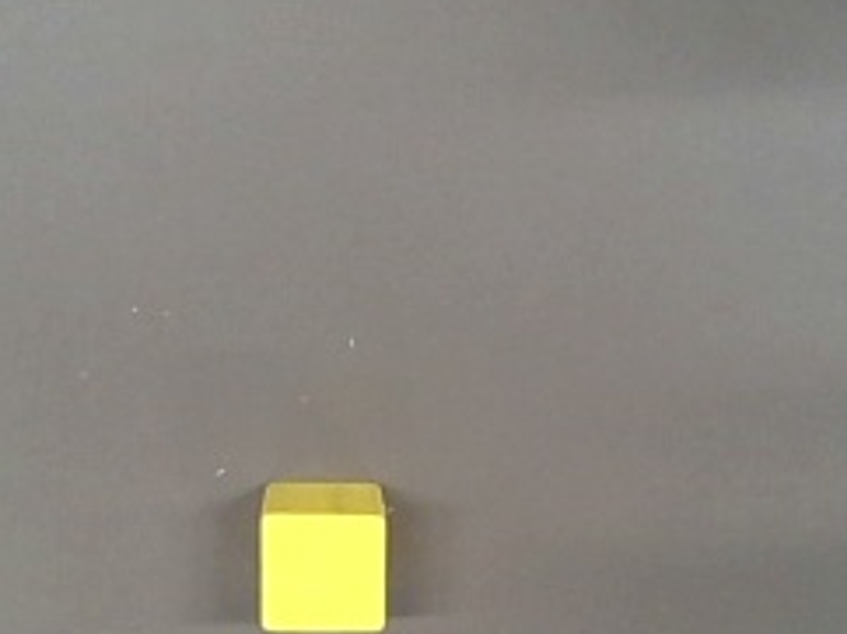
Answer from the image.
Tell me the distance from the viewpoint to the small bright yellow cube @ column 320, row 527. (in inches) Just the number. 21.0
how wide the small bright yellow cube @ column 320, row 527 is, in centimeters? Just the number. 4.8
